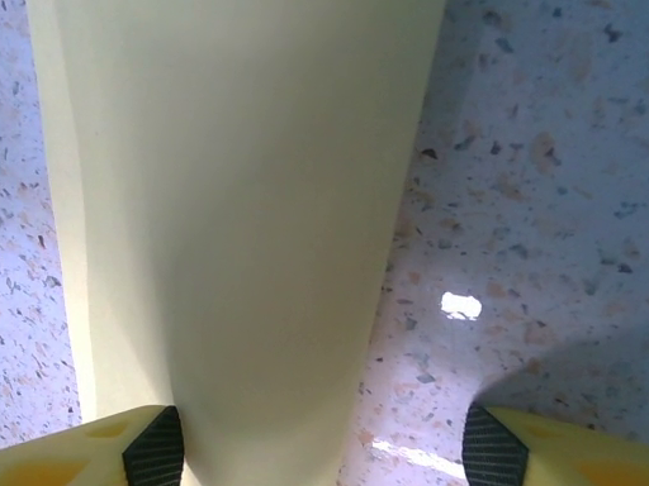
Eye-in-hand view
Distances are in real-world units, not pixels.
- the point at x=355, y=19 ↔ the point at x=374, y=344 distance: 0.058 metres
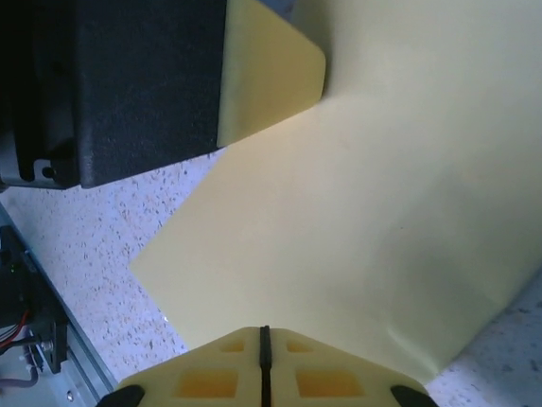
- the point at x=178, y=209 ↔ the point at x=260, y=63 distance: 0.104 metres
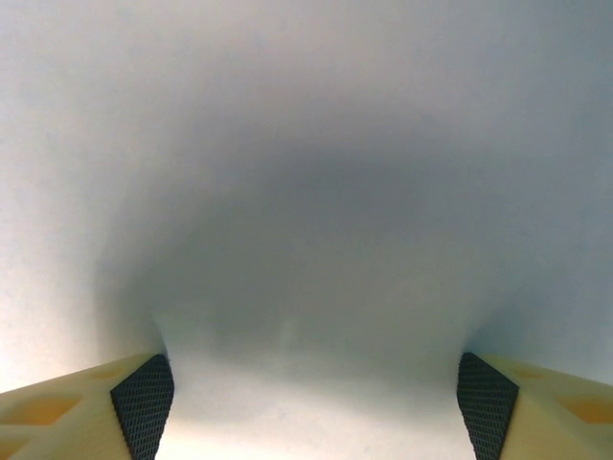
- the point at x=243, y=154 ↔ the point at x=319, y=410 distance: 0.067 metres
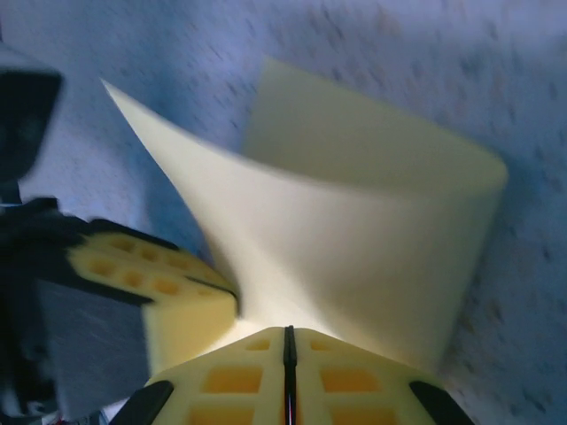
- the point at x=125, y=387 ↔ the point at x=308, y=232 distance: 0.086 metres
